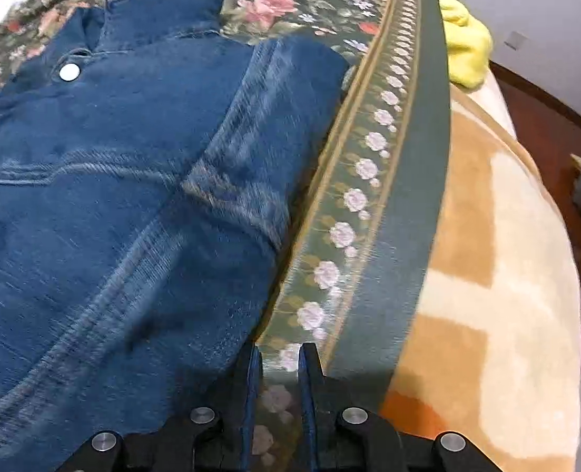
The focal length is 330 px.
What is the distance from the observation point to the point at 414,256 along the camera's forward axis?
0.132 m

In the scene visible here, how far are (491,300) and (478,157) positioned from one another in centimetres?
8.5

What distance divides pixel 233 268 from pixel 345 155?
0.282 feet

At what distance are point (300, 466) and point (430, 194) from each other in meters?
0.131

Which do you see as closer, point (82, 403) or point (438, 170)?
point (82, 403)

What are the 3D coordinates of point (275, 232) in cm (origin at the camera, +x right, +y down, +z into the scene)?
(-0.6, -0.1, 12.0)

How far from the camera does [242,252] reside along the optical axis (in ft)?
0.378

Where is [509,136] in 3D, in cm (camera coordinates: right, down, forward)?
(20.1, -9.7, 23.8)

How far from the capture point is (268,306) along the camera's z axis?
4.74 inches

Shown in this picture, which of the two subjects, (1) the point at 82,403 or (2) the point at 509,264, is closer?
(1) the point at 82,403

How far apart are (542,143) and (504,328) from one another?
157.8cm

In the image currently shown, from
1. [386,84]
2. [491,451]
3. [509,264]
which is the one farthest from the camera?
[386,84]

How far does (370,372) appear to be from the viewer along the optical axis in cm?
10.7

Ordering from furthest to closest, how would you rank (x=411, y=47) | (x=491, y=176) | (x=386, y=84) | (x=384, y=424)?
(x=411, y=47) > (x=386, y=84) > (x=491, y=176) > (x=384, y=424)

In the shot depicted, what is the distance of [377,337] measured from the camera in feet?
0.374

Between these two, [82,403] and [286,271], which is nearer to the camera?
[82,403]

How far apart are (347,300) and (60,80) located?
11.12 inches

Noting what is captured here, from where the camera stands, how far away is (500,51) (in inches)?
47.06

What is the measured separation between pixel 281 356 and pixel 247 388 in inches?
1.16

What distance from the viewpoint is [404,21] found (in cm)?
25.5

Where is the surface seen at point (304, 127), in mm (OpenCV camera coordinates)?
(6, -49, 139)

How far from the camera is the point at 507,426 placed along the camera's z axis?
10.3 cm

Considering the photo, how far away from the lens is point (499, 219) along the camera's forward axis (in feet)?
0.479
